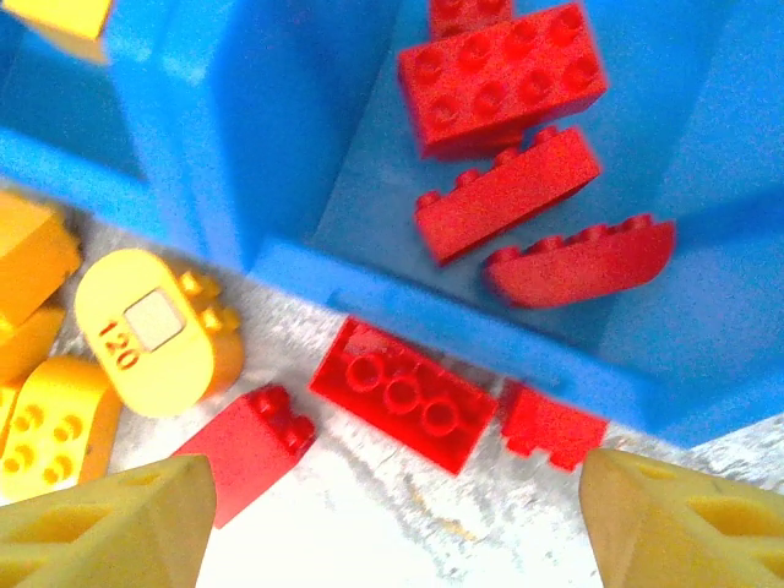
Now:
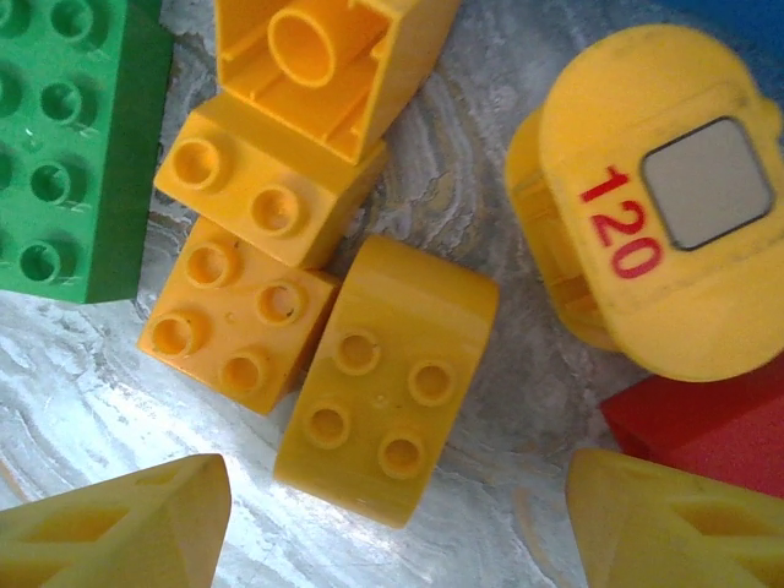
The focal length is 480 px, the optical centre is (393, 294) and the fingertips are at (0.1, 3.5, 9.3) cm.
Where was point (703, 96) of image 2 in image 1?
[145, 280]
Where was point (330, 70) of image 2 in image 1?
out of view
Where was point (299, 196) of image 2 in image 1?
out of view
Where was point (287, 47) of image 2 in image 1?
out of view
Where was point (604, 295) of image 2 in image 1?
[116, 379]
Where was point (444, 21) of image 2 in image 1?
[54, 248]
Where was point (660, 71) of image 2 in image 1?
[125, 271]
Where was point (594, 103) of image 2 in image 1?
[98, 290]
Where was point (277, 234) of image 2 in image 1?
out of view
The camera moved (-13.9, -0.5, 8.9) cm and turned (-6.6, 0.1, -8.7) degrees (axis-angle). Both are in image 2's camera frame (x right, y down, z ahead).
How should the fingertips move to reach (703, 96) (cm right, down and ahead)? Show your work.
In image 1: (145, 280)
Lens distortion: small
Without the rotation = (145, 280) rotated by (6.6, -0.1, 8.7) degrees = (150, 186)
Shift in x = 150 - 703 = -553 px
Pixels from centre = 150 - 393 = -243 px
Depth = (focal length * move right - pixels from centre * move ahead) / shift = (480 * (-13.9) - (-243) * 8.9) / (-553) = (-6672 - (-2162.7)) / (-553) = -4509.3 / (-553) = 8.2 cm
Right of the camera = (x - centre x) * depth / focal length = (703 - 393) * 8.2 / 480 = 5.3 cm
Down from the camera = (y - centre y) * depth / focal length = (96 - 294) * 8.2 / 480 = -3.4 cm
Offset = (right, down, depth) - fingertips = (5.3, -3.4, 8.2) - (0.1, 3.5, 9.3) = (5.2, -6.9, -1.1) cm
Would the fingertips close on that exact spot? no
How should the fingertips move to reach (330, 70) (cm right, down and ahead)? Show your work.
In image 1: out of view, so can't triangulate
Estimated depth: about 8.0 cm
Right of the camera = (x - centre x) * depth / focal length = (330 - 393) * 8.0 / 480 = -1.1 cm
Down from the camera = (y - centre y) * depth / focal length = (70 - 294) * 8.0 / 480 = -3.7 cm
Offset = (right, down, depth) - fingertips = (-1.1, -3.7, 8.0) - (0.1, 3.5, 9.3) = (-1.2, -7.2, -1.3) cm
Would the fingertips close on that exact spot? no
